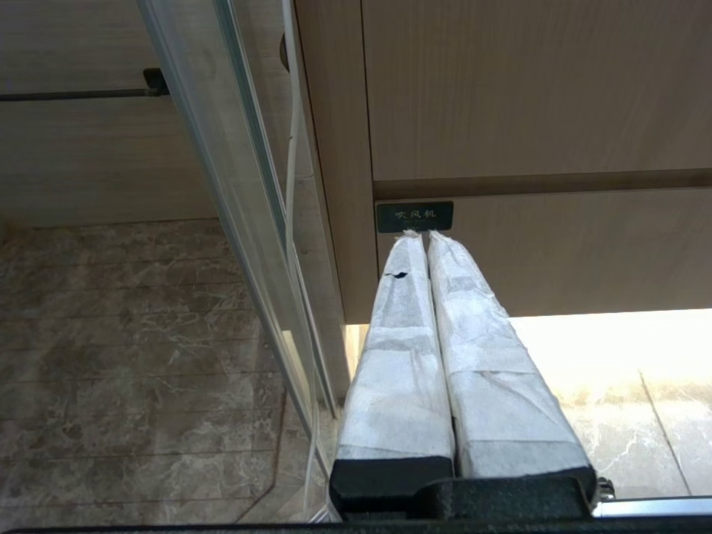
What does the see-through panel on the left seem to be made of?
It seems to be made of glass.

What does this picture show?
A gripper with two wrapped fingers reaches towards the front of a wooden cabinet in what looks like a bathroom, with a glass panel and a tiled floor to the left.

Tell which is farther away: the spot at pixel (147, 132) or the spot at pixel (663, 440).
The spot at pixel (147, 132).

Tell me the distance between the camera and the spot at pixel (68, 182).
118.4 centimeters.

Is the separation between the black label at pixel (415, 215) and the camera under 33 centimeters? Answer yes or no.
No.

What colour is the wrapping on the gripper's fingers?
The wrapping is white.

